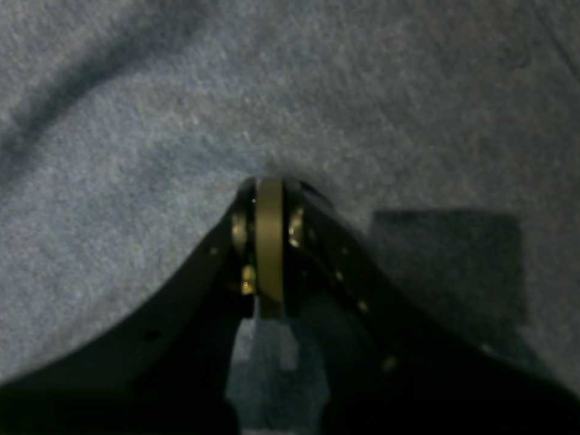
Distance of pixel (81, 241) relative to pixel (269, 104)?
A) 4.6 cm B) 9.4 cm
B
depth of pixel (332, 148)
A) 11.2 cm B) 16.6 cm
A
How far would I have to move to get from pixel (31, 200) to pixel (332, 148) in a straight line?
A) 21.4 cm B) 12.7 cm
B
Find out if pixel (81, 241) is farther than 9.9 cm from the camera
A) Yes B) No
A
Depth check: is pixel (31, 200) in front of pixel (315, 242) from the camera's point of view?
A) Yes B) No
B
